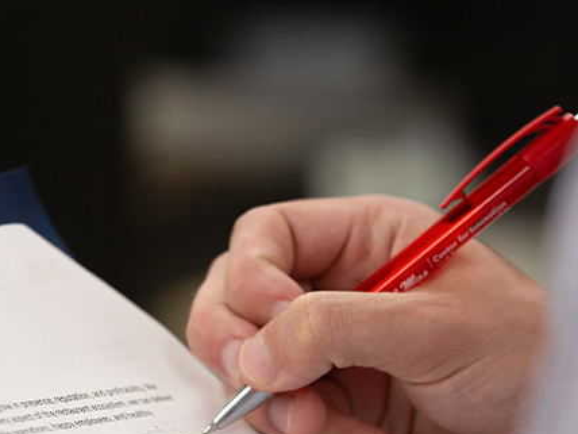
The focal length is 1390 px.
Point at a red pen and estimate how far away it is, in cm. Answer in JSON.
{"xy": [463, 215], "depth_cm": 37.7}
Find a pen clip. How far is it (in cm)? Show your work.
Position in the image: (501, 149)
Edge pixels: (440, 204), (561, 107)
Size in the image = √((561 − 440)² + (204 − 107)²) = 155 px
Actual size ≈ 4.1 cm
Distance = focal length × actual size ÷ size in the image = 1390 × 4.1 ÷ 155 = 36.8 cm
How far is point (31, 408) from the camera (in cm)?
32.6
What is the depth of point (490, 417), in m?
0.393
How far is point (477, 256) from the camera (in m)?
0.385
